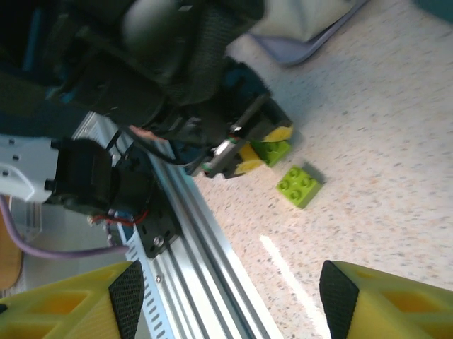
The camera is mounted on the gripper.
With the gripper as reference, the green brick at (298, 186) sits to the right.
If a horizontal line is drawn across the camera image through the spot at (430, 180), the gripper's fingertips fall below it.
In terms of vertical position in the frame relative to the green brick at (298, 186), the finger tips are further down.
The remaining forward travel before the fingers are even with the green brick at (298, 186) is 7 inches.
